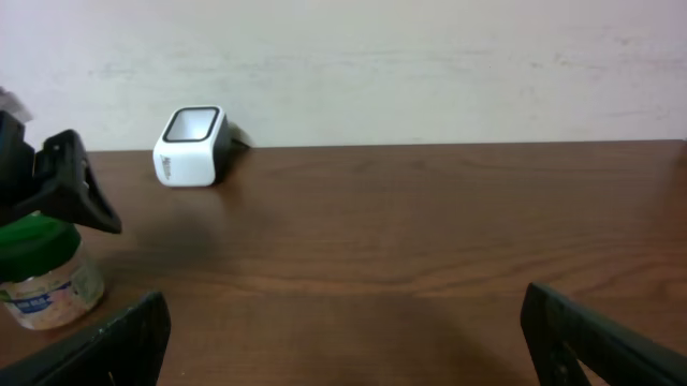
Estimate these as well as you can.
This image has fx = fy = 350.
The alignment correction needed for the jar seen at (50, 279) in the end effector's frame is 9.2 inches left and 4.3 inches down.
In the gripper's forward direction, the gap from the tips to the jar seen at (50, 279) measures 5.9 inches.
